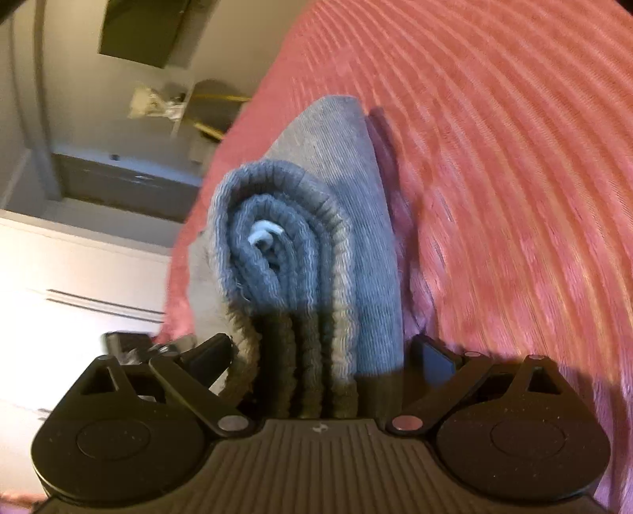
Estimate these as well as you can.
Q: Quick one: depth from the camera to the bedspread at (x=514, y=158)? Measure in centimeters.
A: 10.0
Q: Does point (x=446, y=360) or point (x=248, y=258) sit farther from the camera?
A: point (x=248, y=258)
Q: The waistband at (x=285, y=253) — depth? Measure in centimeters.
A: 14.3
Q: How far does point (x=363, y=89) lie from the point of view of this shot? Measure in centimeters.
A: 21.3
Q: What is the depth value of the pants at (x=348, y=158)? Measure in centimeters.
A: 16.1
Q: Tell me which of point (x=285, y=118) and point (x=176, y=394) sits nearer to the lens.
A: point (x=176, y=394)
